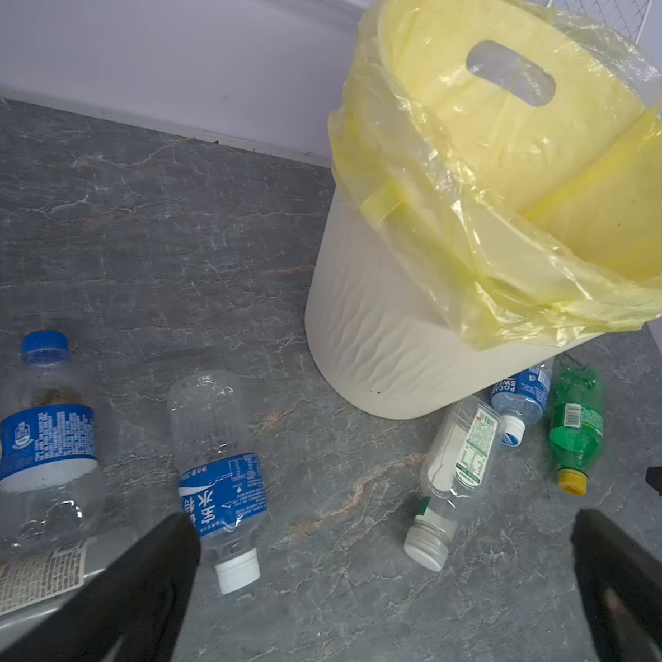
Prompt: Does moving the blue-labelled bottle @ <221, 488> to where the green bottle @ <576, 436> is mean moving it farther from the camera or closer to the camera?
A. closer
B. farther
Response: B.

Prompt: In the camera view, which way is the green bottle @ <576, 436> from the blue-labelled bottle @ <221, 488>: left or right?
A. right
B. left
Response: A.

